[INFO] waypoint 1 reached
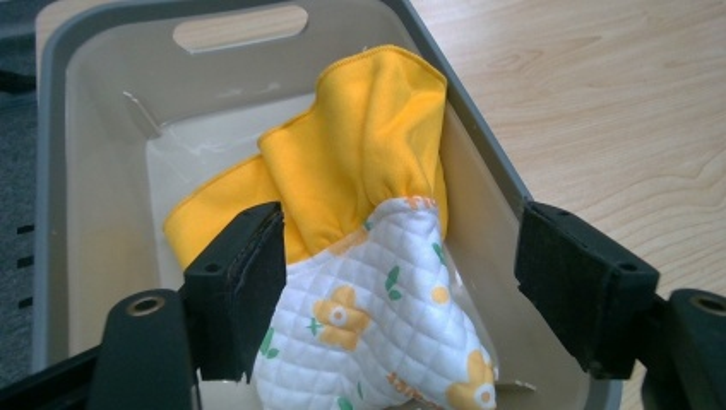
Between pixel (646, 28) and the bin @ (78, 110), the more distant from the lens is pixel (646, 28).
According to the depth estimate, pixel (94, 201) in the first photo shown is 17.7 cm from the camera.
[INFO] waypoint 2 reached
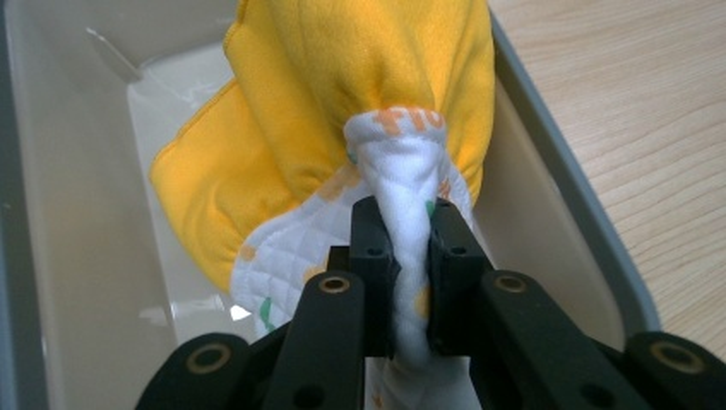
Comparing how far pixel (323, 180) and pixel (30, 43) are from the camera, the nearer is pixel (323, 180).
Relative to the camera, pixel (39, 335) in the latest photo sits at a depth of 12.1 cm.
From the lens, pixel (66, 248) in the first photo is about 14.6 cm away.
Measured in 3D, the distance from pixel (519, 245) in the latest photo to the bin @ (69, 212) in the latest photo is 19.6 cm.
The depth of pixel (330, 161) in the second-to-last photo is 19.2 cm.
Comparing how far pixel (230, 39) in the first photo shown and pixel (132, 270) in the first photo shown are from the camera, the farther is pixel (230, 39) in the first photo shown.
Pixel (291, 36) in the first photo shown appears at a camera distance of 24.9 cm.
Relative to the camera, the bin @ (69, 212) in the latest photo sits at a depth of 15.3 cm.
